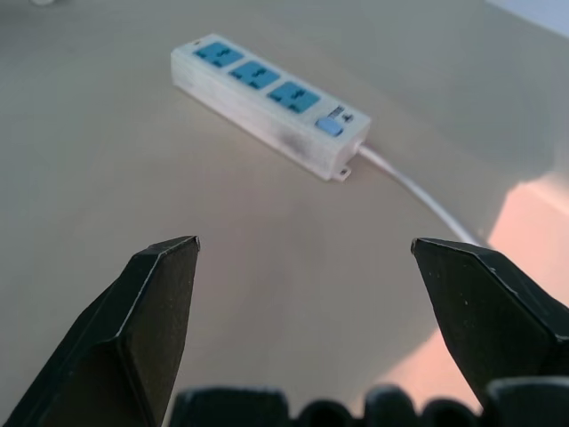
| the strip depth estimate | 27.7 cm. |
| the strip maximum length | 17.9 cm. |
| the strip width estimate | 6.2 cm. |
